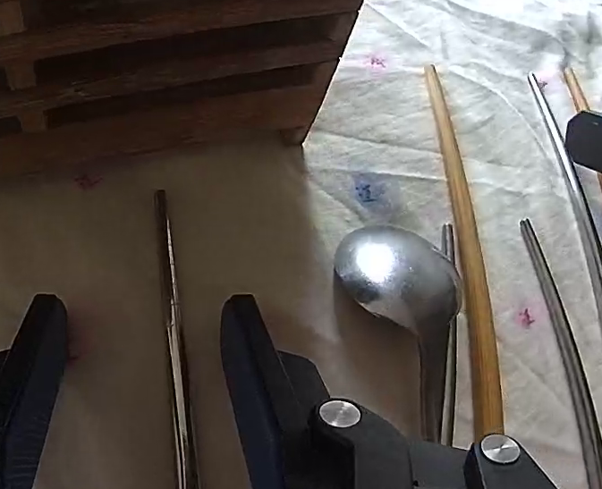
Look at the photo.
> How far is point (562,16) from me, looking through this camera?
~22.0 cm
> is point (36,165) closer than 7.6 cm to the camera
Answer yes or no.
No
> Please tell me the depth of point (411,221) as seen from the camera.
~15.4 cm
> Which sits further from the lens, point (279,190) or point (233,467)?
Point (279,190)
